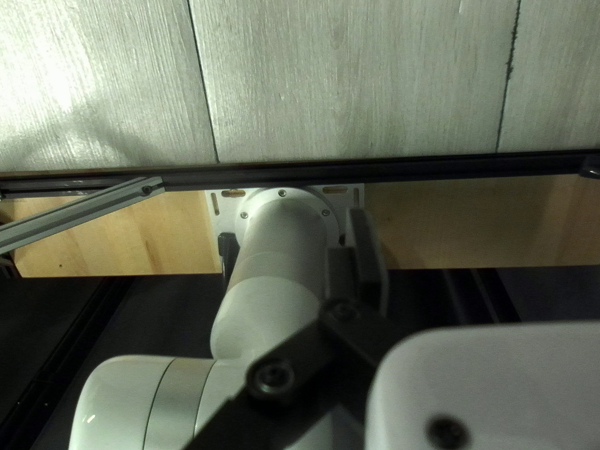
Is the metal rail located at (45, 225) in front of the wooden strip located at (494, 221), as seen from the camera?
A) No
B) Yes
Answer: B
